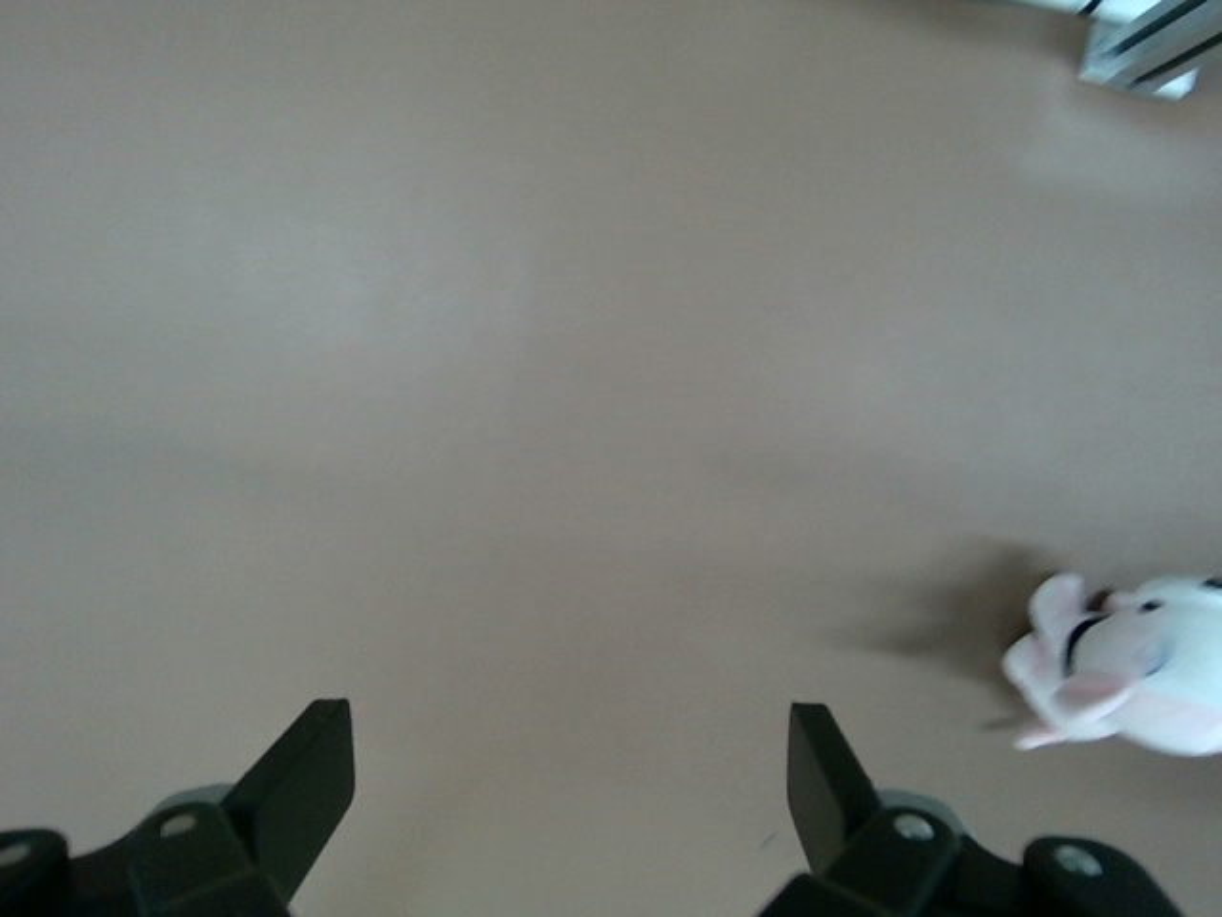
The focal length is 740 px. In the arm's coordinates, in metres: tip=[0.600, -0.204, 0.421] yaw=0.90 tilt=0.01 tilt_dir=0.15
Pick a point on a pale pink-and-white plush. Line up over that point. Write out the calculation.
Pale pink-and-white plush: pixel (1131, 665)
Going straight down, the gripper lands at: (601, 495)
Gap right in the picture ≈ 0.326 m
Gap up in the picture ≈ -0.094 m
Picture right, in the arm's axes = (cos(yaw), sin(yaw)) = (cos(0.90), sin(0.90)) = (0.622, 0.783)
Picture up, in the arm's axes = (-sin(yaw), cos(yaw)) = (-0.783, 0.622)
Move = gap right × picture right + gap up × picture up = 0.326 × (0.622, 0.783) + (-0.094) × (-0.783, 0.622) = (0.276, 0.197) m
Goal = tip + move = (0.600, -0.204) + (0.276, 0.197) = (0.876, -0.007) m
Length of the move = √(0.276² + 0.197²) = 0.339 m
Lined up before moving (within 0.02 m)? 0.339 ≥ 0.02, so no
